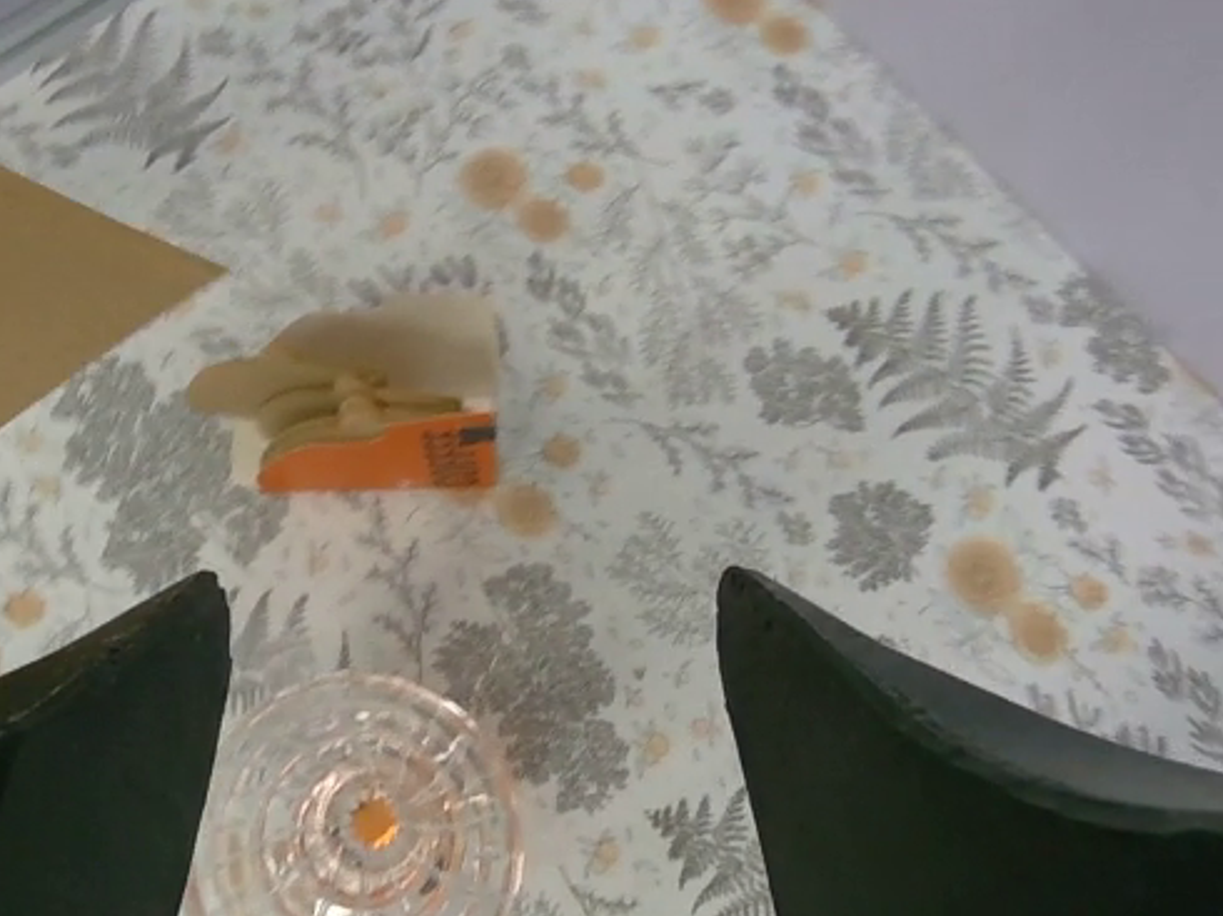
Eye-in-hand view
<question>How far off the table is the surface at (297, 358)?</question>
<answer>10.8 cm</answer>
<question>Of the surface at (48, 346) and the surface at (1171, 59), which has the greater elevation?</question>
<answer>the surface at (48, 346)</answer>
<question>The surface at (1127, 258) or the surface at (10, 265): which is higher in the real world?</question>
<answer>the surface at (10, 265)</answer>
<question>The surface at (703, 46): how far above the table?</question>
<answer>0.0 cm</answer>
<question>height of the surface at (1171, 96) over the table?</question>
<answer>12.0 cm</answer>
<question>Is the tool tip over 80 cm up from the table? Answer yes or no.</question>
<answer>no</answer>
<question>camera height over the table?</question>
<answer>52.8 cm</answer>
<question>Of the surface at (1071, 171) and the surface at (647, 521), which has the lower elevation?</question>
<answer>the surface at (647, 521)</answer>
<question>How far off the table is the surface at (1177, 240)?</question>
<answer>6.1 cm</answer>
